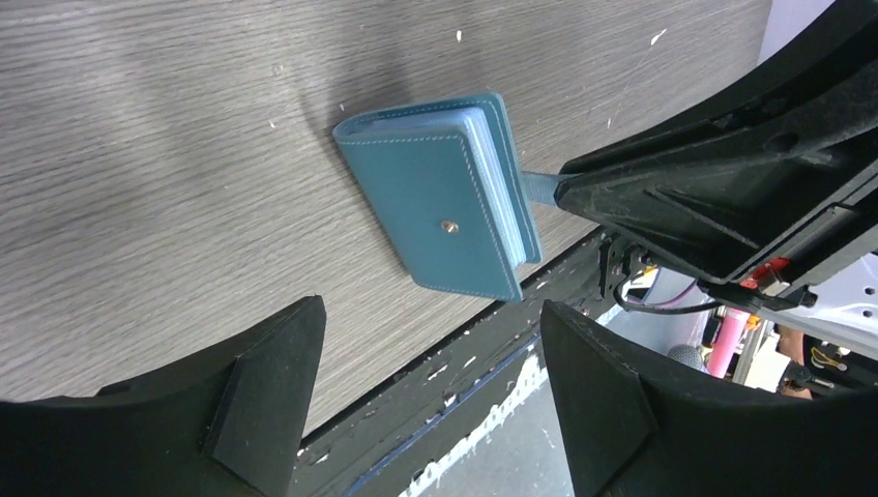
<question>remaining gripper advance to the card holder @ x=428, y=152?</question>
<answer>approx. 0.068 meters</answer>
